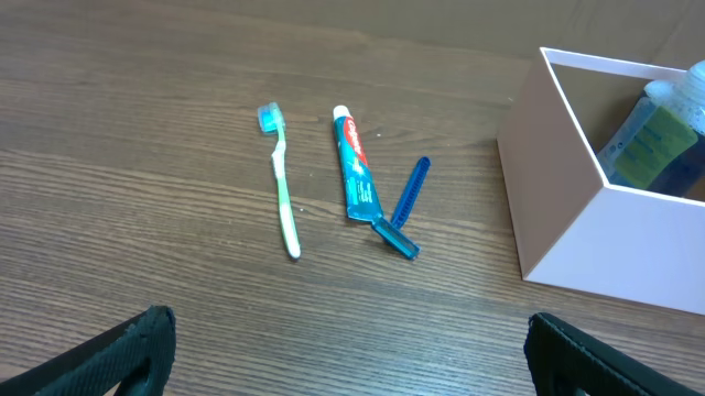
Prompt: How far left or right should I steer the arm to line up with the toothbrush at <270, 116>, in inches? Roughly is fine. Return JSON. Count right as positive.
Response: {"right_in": -3}

